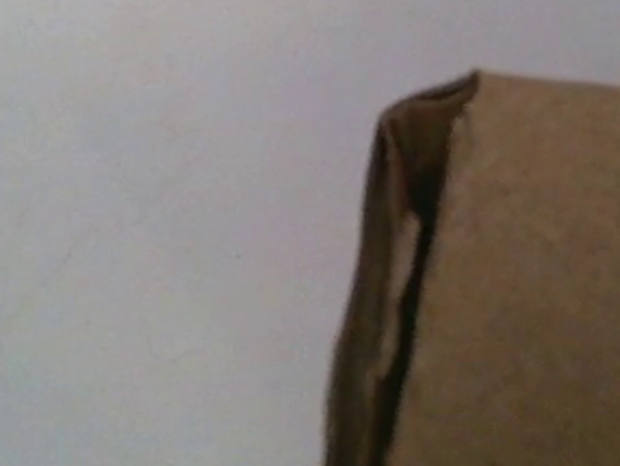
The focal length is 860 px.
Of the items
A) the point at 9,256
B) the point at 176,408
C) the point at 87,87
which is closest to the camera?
the point at 176,408

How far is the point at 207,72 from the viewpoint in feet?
0.85

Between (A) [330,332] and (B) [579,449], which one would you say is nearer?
(B) [579,449]

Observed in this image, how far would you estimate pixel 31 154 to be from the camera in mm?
257

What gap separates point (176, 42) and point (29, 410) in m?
0.12

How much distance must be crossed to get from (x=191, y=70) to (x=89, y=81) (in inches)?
1.25

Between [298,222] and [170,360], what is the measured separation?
0.05m

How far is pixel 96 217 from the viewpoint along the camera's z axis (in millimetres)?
241

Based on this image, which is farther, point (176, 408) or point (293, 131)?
point (293, 131)

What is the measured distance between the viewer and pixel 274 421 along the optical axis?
0.664ft

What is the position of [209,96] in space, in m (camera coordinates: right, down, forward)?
(-0.029, -0.041, 0.256)

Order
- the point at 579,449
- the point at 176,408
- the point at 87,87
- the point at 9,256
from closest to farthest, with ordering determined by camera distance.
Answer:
the point at 579,449, the point at 176,408, the point at 9,256, the point at 87,87

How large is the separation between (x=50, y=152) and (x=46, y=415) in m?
0.08

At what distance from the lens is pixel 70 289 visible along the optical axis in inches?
9.11

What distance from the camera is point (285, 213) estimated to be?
0.754 feet

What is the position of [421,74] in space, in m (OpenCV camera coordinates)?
(0.033, -0.046, 0.244)

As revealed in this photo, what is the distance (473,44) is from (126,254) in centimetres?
11.5

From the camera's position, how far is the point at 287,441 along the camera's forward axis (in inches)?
7.84

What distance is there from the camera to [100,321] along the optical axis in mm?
225

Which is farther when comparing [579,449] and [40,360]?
[40,360]

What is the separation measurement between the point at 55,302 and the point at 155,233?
0.03 meters

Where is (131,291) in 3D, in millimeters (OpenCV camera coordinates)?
(-45, 15, 227)

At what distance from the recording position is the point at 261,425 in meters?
0.20
